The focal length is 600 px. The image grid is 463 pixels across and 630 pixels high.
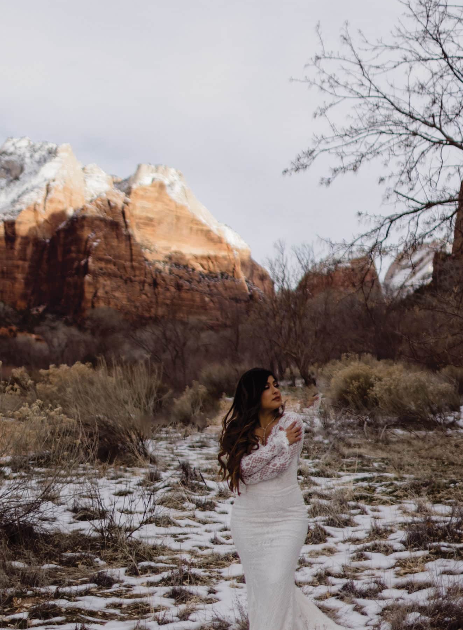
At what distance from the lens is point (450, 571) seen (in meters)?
4.04

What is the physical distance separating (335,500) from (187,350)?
65.5 ft

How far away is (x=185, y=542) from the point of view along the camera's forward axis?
5.27 m

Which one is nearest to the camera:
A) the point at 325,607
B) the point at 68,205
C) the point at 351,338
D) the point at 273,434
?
the point at 273,434

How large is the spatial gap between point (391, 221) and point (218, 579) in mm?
3031

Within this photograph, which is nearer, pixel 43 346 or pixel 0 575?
pixel 0 575

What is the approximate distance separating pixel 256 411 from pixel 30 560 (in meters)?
2.60

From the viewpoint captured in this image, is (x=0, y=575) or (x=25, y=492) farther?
(x=25, y=492)

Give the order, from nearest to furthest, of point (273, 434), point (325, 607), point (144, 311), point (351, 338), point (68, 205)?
1. point (273, 434)
2. point (325, 607)
3. point (351, 338)
4. point (144, 311)
5. point (68, 205)

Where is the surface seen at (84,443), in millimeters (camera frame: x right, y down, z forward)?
(-1801, 1586, 7354)

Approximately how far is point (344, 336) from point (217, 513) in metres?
15.5

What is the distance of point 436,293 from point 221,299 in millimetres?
25796

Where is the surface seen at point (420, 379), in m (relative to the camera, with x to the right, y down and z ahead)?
(3.49, 1.19, 10.83)

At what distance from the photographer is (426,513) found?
17.9 ft

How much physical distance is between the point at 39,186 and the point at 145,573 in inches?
3089

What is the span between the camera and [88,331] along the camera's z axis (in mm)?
43480

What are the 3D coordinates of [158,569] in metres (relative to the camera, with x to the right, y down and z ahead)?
(-0.57, 1.97, 4.56)

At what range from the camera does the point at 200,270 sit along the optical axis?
74095mm

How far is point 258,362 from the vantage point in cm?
1992

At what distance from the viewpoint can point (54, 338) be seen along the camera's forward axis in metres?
37.0

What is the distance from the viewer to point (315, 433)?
10344 mm

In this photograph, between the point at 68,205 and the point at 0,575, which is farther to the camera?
the point at 68,205

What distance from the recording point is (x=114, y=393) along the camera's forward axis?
9.46 meters
